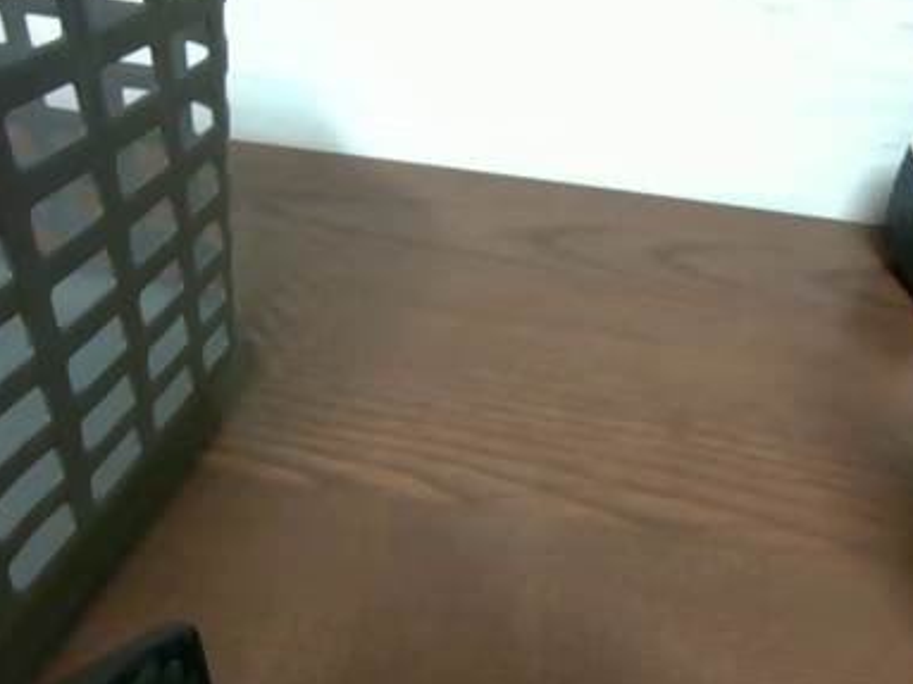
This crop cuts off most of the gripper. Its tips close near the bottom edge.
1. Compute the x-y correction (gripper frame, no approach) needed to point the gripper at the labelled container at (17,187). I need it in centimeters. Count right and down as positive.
-12.8, -3.7
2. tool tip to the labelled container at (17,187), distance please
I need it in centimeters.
17.4
